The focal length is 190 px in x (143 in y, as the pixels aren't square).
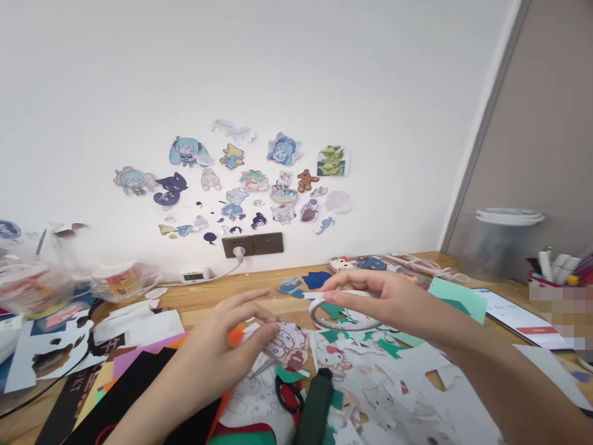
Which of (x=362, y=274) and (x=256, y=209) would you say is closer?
(x=362, y=274)

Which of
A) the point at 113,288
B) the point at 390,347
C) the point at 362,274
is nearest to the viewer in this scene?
the point at 362,274

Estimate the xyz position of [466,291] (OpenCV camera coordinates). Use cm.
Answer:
(34.7, 19.1, 48.0)

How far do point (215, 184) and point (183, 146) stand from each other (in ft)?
0.422

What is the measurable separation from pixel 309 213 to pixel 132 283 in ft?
1.733

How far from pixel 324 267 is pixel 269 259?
172 mm

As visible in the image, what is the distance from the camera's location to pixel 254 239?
543 mm

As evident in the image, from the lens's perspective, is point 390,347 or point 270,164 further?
point 270,164

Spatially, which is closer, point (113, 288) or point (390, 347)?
point (390, 347)

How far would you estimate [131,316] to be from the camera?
361 mm

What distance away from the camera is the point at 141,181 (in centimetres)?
40.0

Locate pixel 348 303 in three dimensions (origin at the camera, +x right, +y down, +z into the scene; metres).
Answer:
(0.046, 0.100, 0.190)

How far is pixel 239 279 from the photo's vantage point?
55.3cm

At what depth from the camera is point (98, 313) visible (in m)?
0.392

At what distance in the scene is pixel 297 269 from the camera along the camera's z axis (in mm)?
615

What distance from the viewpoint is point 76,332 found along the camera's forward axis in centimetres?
31.0

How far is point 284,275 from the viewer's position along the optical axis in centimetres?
58.2

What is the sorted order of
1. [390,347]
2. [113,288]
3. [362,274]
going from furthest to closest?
[113,288] → [390,347] → [362,274]

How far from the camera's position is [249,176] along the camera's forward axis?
47.1 centimetres

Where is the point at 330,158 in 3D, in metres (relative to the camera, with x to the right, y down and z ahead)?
(0.080, -0.213, 0.512)

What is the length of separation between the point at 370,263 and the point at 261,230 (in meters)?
0.320

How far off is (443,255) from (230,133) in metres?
0.815

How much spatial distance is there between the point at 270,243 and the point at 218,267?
0.592 ft
